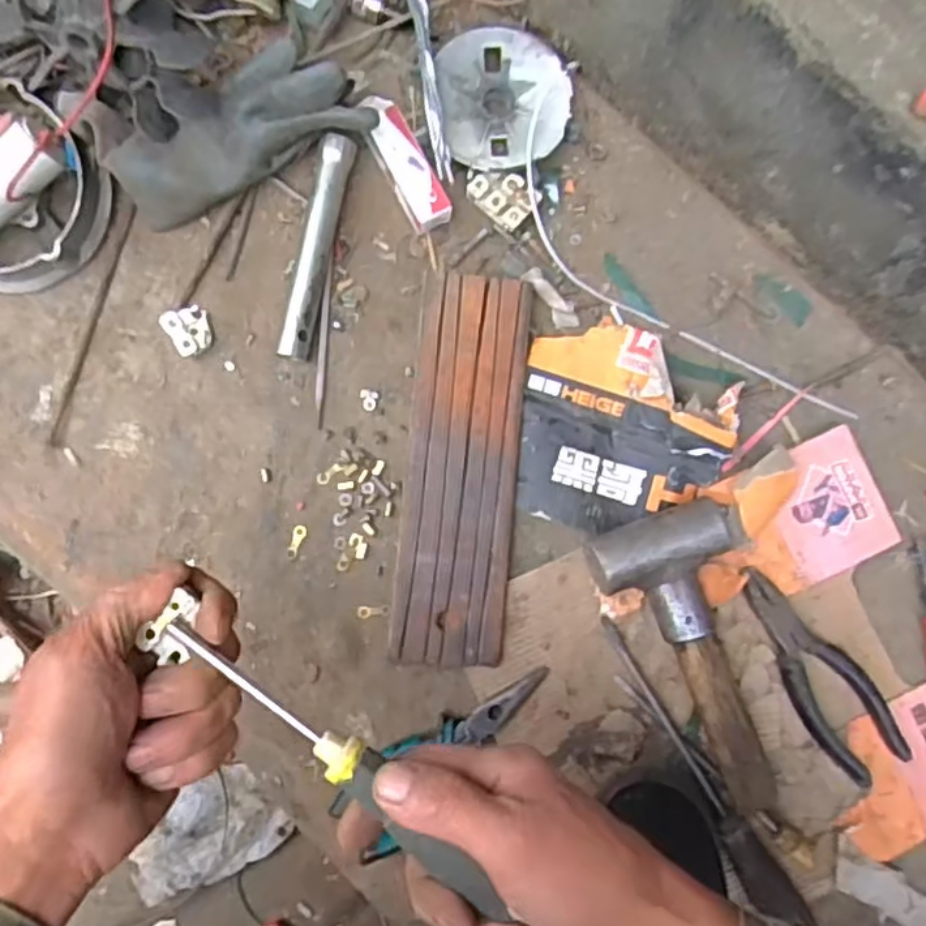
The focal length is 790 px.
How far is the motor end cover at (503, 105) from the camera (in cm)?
55.9
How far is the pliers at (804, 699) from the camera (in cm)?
53.8
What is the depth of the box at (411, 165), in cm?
55.6
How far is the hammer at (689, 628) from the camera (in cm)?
52.3
